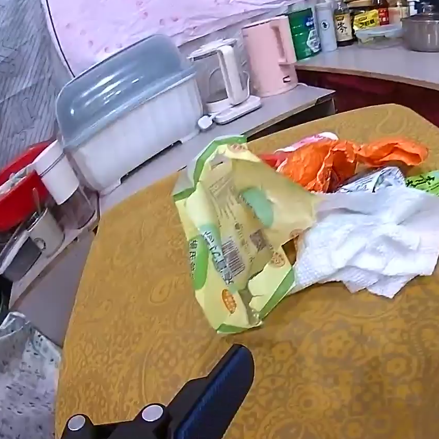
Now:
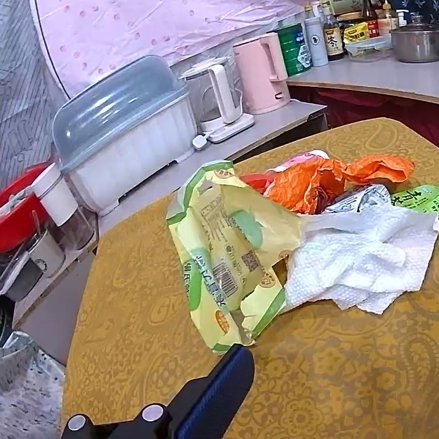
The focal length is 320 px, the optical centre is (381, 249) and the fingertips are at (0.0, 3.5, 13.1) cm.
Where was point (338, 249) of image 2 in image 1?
[352, 229]
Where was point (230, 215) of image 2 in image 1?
[240, 192]
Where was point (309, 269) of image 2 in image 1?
[321, 249]
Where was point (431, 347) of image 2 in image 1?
out of view
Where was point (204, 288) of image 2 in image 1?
[211, 265]
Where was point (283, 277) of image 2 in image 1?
[292, 257]
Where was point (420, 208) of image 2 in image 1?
[434, 192]
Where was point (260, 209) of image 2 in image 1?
[272, 186]
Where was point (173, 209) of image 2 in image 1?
[181, 184]
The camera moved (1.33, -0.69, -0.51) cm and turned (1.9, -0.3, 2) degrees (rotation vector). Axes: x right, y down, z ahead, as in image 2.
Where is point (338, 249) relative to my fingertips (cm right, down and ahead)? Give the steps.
Same point in image 1: (352, 229)
Lens distortion: small
Corrected for the turn = (352, 229) rotated by (-1.9, 0.3, -2) degrees = (353, 241)
Shift in x = 353 − 338 = 15 px
Pixels from centre = 353 − 381 = -28 px
Depth = (focal length × move right − pixels from centre × move ahead) / shift = (320 × 1.33 − (-28) × (-0.51)) / 15 = (425.6 − 14.28) / 15 = 411.32 / 15 = 27.4 cm
Right of the camera = (x − centre x) × depth / focal length = (338 − 381) × 27.4 / 320 = -3.7 cm
Down from the camera = (y − centre y) × depth / focal length = (249 − 249) × 27.4 / 320 = 0.0 cm
From the fingertips = (right, down, depth) − fingertips = (-3.7, 0.0, 27.4) − (0.0, 3.5, 13.1) = (-3.7, -3.5, 14.3) cm
Between the fingers? no
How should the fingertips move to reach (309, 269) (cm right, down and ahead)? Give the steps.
Same point in image 1: (321, 249)
Lens distortion: small
Corrected for the turn = (321, 249) rotated by (-1.9, 0.3, -2) degrees = (323, 262)
Shift in x = 323 − 309 = 14 px
Pixels from centre = 323 − 381 = -58 px
Depth = (focal length × move right − pixels from centre × move ahead) / shift = (320 × 1.33 − (-58) × (-0.51)) / 14 = (425.6 − 29.58) / 14 = 396.02 / 14 = 28.3 cm
Right of the camera = (x − centre x) × depth / focal length = (309 − 381) × 28.3 / 320 = -6.4 cm
Down from the camera = (y − centre y) × depth / focal length = (269 − 249) × 28.3 / 320 = 1.8 cm
From the fingertips = (right, down, depth) − fingertips = (-6.4, 1.8, 28.3) − (0.0, 3.5, 13.1) = (-6.4, -1.7, 15.2) cm
Between the fingers? no
